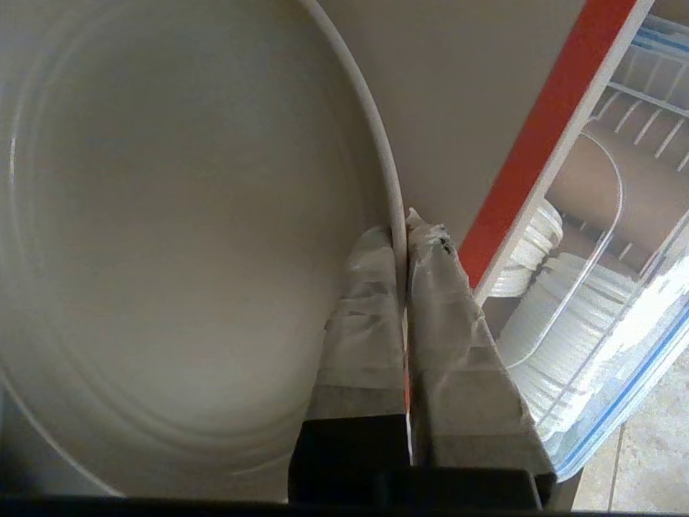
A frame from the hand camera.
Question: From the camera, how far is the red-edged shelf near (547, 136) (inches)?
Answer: 4 inches from the camera.

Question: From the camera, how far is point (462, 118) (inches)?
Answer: 4 inches from the camera.

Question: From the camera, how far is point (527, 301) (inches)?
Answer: 13 inches from the camera.

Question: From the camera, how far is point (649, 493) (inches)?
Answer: 22 inches from the camera.

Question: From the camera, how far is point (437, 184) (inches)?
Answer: 5 inches from the camera.

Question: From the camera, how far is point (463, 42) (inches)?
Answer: 4 inches from the camera.

